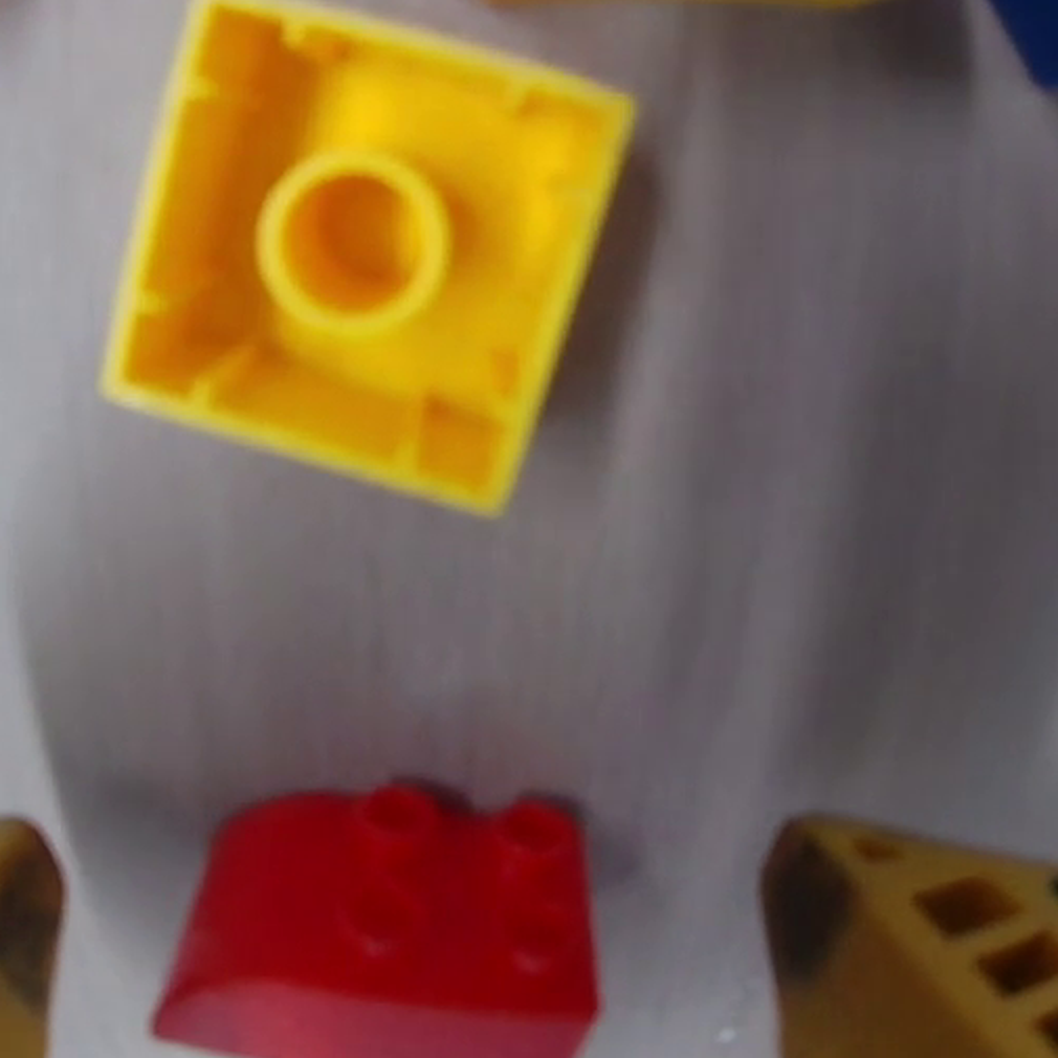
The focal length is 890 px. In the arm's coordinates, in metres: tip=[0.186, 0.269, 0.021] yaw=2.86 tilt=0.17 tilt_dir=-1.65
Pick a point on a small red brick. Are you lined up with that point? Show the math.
Small red brick: pixel (384, 924)
Where the gripper would land: (444, 885)
Offset right in the image ≈ -0.006 m
Offset up in the image ≈ 0.003 m
Image right, in the arm's axes = (cos(yaw), sin(yaw)) = (cos(2.86), sin(2.86)) = (-0.961, 0.278)
Image up, in the arm's axes = (-sin(yaw), cos(yaw)) = (-0.278, -0.961)
Move = offset right · image right + offset up · image up = -0.006 · (-0.961, 0.278) + 0.003 · (-0.278, -0.961) = (0.005, -0.005) m
Goal = tip + move = (0.186, 0.269) + (0.005, -0.005) = (0.191, 0.264) m
Length of the move = √(0.005² + (-0.005)²) = 0.007 m
Lined up (within 0.02 m)? 0.007 < 0.02, so yes
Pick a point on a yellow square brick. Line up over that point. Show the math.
Yellow square brick: pixel (367, 246)
Where the gripper would land: (444, 885)
Offset right in the image ≈ -0.006 m
Offset up in the image ≈ 0.069 m
Image right, in the arm's axes = (cos(yaw), sin(yaw)) = (cos(2.86), sin(2.86)) = (-0.961, 0.278)
Image up, in the arm's axes = (-sin(yaw), cos(yaw)) = (-0.278, -0.961)
Move = offset right · image right + offset up · image up = -0.006 · (-0.961, 0.278) + 0.069 · (-0.278, -0.961) = (-0.013, -0.068) m
Goal = tip + move = (0.186, 0.269) + (-0.013, -0.068) = (0.173, 0.201) m
Length of the move = √((-0.013)² + (-0.068)²) = 0.069 m
Lined up to begin with (within 0.02 m)? 0.069 ≥ 0.02, so no
